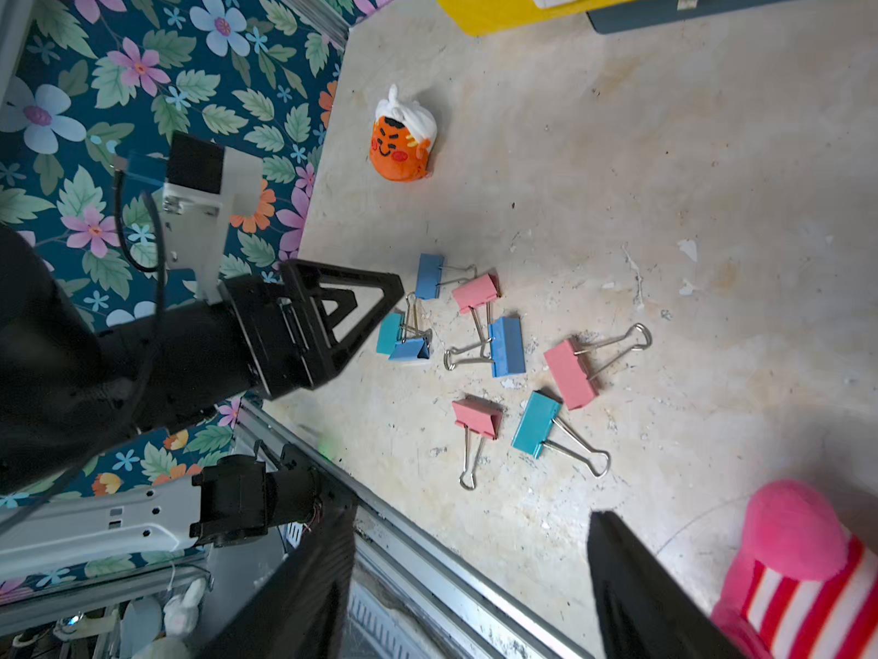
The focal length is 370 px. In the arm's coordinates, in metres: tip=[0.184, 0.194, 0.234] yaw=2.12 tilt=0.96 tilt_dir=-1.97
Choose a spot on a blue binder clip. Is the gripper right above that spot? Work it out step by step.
Blue binder clip: pixel (431, 262)
Spot straight below the gripper: (669, 466)
Gap right in the picture: about -0.232 m
Gap up in the picture: about 0.205 m
Picture right, in the arm's axes = (cos(yaw), sin(yaw)) = (cos(2.12), sin(2.12)) = (-0.522, 0.853)
Picture up, in the arm's axes = (-sin(yaw), cos(yaw)) = (-0.853, -0.522)
Move = gap right * picture right + gap up * picture up = -0.232 * (-0.522, 0.853) + 0.205 * (-0.853, -0.522) = (-0.054, -0.305) m
Goal = tip + move = (0.184, 0.194) + (-0.054, -0.305) = (0.130, -0.111) m
Distance to move = sqrt((-0.054)^2 + (-0.305)^2) = 0.310 m
Lined up (within 0.02 m)? 0.310 >= 0.02, so no
